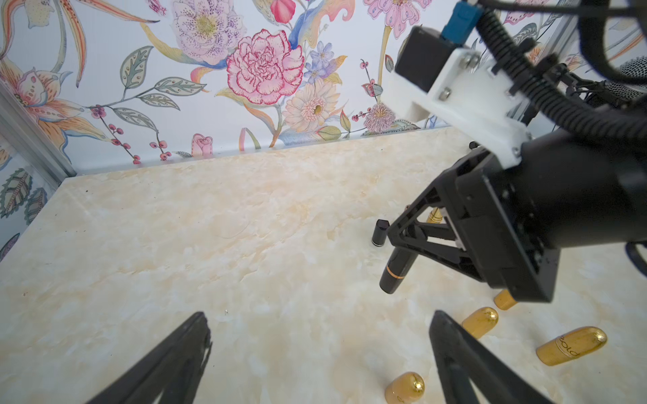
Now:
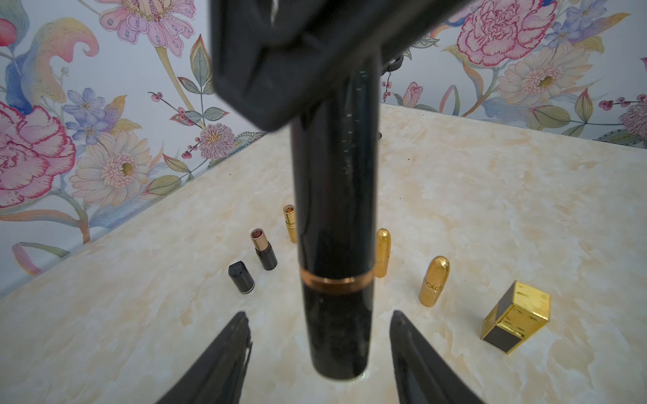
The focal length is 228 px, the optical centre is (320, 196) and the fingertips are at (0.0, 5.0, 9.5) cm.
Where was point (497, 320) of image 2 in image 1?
out of view
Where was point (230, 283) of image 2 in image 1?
[367, 231]
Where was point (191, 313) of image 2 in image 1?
[334, 233]
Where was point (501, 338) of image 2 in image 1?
out of view
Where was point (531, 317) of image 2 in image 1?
out of view
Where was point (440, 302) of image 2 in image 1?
[561, 368]
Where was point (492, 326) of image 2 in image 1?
out of view
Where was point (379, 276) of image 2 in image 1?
[502, 307]
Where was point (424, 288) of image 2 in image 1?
[554, 346]
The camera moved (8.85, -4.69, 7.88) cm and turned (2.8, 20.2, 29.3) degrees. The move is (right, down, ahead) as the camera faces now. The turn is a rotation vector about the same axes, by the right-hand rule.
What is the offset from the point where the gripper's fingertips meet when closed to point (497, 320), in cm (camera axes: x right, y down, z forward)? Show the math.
Same point in image 1: out of view, so can't triangulate
Depth ≈ 20.1 cm
Right of the camera ≈ 15.7 cm
Down from the camera ≈ 10.3 cm
Offset = (right, down, depth) - fingertips = (15.7, 10.3, 20.1) - (0.0, 5.0, 9.5) = (15.7, 5.3, 10.6) cm
Between the fingers? no
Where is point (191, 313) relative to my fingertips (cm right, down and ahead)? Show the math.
Same point in image 1: (334, 233)
Lens distortion: small
Without the rotation = (334, 233) rotated by (-2.8, -20.2, -29.3) degrees = (275, 254)
Shift in x = 275 - 191 = 84 px
Pixels from centre = 275 - 320 = -45 px
Depth = (focal length · move right - pixels from centre · move ahead) / shift = (228 · 8.85 - (-45) · 7.88) / 84 = (2017.8 - (-354.6)) / 84 = 2372.4 / 84 = 28.2 cm
Right of the camera ≈ -16.0 cm
Down from the camera ≈ 13.7 cm
Offset = (right, down, depth) - fingertips = (-16.0, 13.7, 28.2) - (0.0, 5.0, 9.5) = (-16.0, 8.7, 18.7) cm
Between the fingers? no
